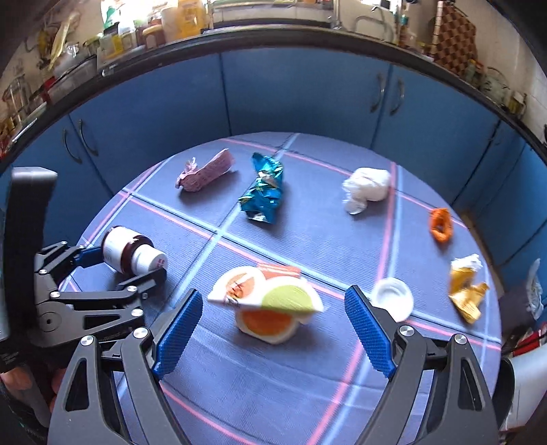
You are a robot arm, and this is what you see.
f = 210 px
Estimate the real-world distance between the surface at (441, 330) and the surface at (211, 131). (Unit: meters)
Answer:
0.502 meters
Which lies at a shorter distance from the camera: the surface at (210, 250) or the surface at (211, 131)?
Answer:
The surface at (210, 250)
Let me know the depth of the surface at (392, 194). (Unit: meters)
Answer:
0.236 meters
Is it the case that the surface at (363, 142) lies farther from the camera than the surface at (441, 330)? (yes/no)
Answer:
Yes
